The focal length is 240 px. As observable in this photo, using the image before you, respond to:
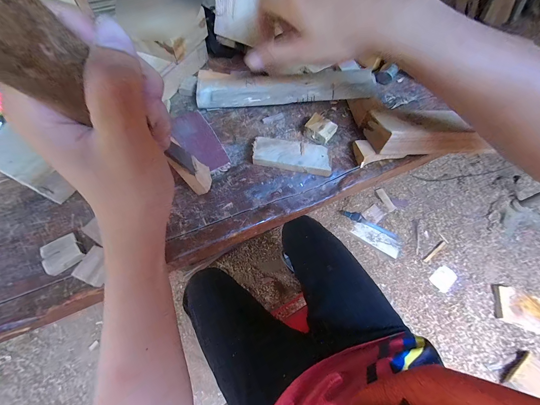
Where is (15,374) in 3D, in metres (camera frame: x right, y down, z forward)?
(-0.974, 0.657, 0.902)

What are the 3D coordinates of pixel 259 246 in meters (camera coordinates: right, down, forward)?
(-0.055, 0.222, 1.184)

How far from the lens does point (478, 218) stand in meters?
1.43

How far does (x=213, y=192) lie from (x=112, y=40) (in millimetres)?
196

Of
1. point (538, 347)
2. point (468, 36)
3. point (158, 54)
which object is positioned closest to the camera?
point (468, 36)

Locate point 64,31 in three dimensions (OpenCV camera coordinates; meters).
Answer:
(-0.079, -0.066, 0.091)

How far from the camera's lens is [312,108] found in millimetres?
369

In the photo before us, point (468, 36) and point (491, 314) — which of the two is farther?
point (491, 314)

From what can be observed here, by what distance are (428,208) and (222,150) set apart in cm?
145.0

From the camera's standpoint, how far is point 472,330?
3.694 ft

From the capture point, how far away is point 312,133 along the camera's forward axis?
0.33 metres

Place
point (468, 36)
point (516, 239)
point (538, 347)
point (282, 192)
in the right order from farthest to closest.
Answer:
point (516, 239) > point (538, 347) > point (282, 192) > point (468, 36)

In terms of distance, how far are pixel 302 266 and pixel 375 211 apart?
847 mm

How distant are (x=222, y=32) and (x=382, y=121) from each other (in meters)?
0.28

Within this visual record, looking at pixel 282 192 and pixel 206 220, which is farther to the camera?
pixel 282 192

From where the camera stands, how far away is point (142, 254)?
0.16 m

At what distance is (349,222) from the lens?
1249mm

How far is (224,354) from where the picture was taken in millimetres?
495

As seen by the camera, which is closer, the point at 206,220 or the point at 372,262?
the point at 206,220

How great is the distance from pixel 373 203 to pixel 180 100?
1.18 meters

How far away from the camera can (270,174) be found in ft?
1.00

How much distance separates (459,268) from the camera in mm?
1254

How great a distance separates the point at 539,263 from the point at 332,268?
1.65 m
